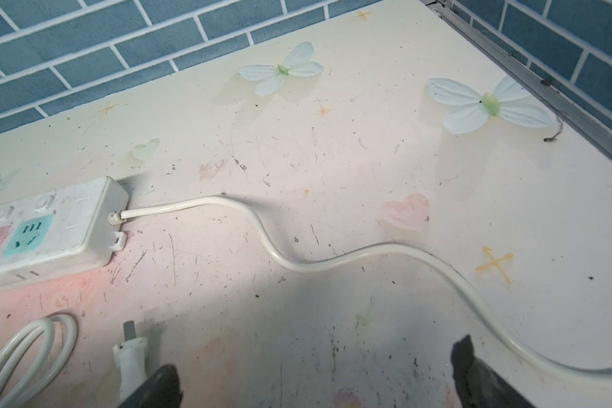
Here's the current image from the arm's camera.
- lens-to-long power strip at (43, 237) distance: 25 cm
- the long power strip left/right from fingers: 23 cm left
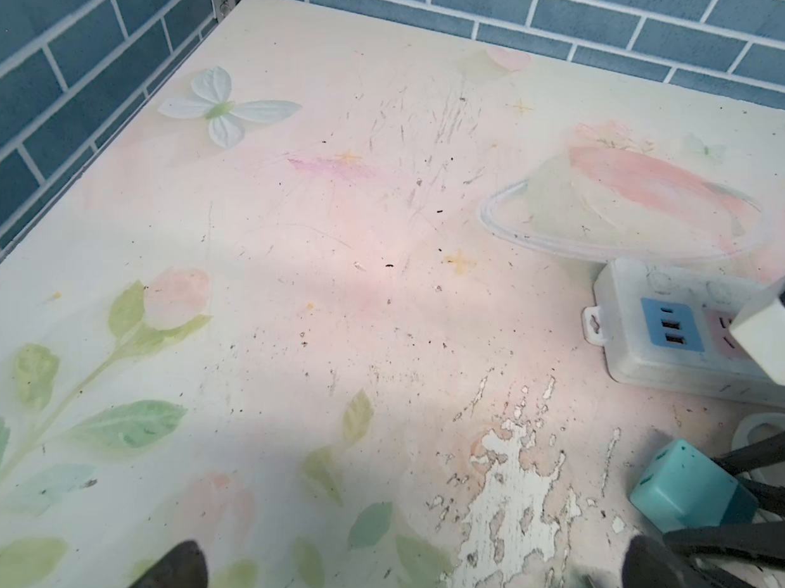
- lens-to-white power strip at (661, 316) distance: 27 cm
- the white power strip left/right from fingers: 16 cm right
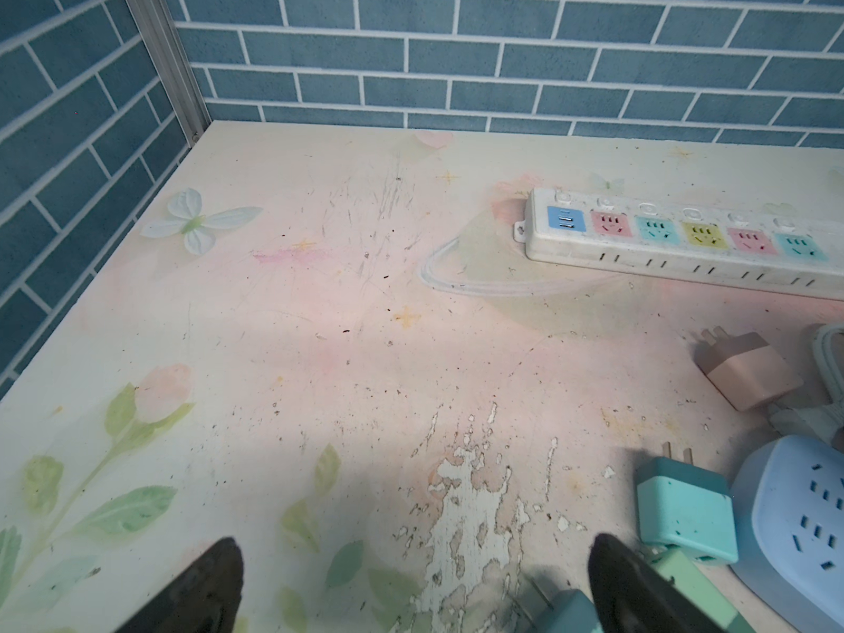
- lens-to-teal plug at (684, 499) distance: 20 cm
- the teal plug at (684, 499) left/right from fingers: 15 cm right
